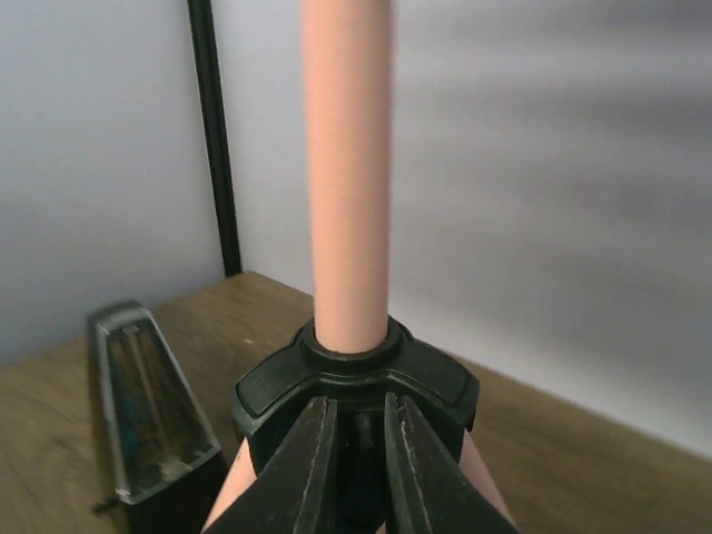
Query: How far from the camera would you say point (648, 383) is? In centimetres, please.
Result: 45.4
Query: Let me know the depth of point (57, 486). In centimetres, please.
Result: 41.2
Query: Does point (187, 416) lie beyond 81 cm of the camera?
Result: No.
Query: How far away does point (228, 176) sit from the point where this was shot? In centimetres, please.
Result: 83.4
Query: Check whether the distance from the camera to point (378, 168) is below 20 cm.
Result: Yes.
